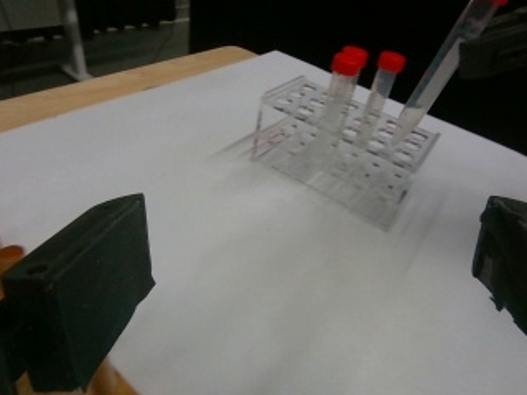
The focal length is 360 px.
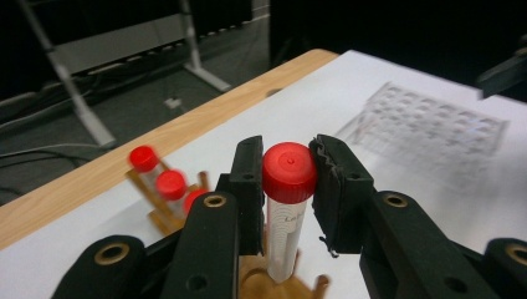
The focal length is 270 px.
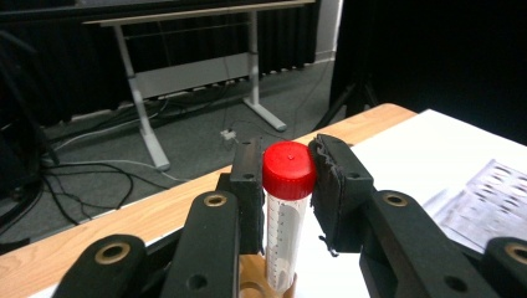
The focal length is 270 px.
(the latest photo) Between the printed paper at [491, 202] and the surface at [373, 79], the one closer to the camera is the printed paper at [491, 202].
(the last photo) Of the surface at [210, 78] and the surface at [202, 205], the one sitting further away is the surface at [210, 78].
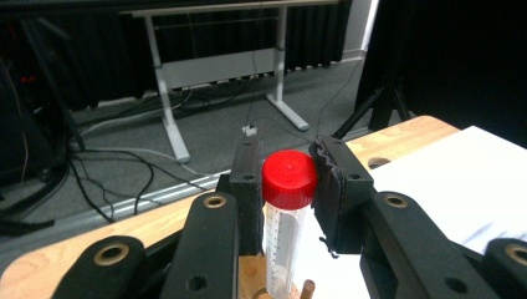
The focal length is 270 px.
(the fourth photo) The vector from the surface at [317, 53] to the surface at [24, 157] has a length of 216.1 cm.
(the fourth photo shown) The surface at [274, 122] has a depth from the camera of 173.0 cm.
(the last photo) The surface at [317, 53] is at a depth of 241.0 cm.
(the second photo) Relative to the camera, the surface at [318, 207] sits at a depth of 9.1 cm.
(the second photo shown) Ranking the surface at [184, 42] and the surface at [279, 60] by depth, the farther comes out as the surface at [184, 42].
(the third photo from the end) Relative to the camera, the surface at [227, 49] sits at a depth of 217.5 cm.
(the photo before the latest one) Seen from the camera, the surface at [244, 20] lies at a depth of 192.5 cm.
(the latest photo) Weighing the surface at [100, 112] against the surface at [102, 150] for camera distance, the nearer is the surface at [102, 150].
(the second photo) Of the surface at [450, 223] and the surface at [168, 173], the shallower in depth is the surface at [168, 173].
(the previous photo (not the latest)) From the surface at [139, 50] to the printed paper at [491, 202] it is 182.4 cm.
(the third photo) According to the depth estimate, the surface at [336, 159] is 8.3 cm from the camera.
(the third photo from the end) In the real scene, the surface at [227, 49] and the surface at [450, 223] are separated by 213.2 cm, point to point.
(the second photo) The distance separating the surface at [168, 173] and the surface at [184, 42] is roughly 230.8 cm.
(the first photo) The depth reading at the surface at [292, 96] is 34.8 cm.
